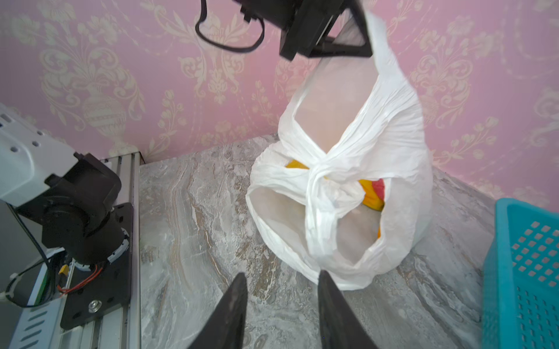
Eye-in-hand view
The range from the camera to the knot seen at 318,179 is 7.3 inches.
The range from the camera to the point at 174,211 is 15.5 inches.
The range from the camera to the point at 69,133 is 18.2 inches.
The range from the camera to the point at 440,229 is 15.4 inches.
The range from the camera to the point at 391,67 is 7.4 inches.
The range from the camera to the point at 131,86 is 18.7 inches.
